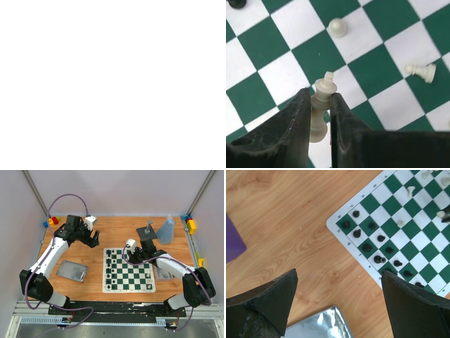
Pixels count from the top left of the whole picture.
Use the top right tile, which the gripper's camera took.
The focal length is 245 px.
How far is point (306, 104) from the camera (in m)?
0.12
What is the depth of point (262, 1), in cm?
22.2
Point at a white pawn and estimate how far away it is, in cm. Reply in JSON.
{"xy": [338, 27], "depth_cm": 21.3}
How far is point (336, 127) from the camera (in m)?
0.09
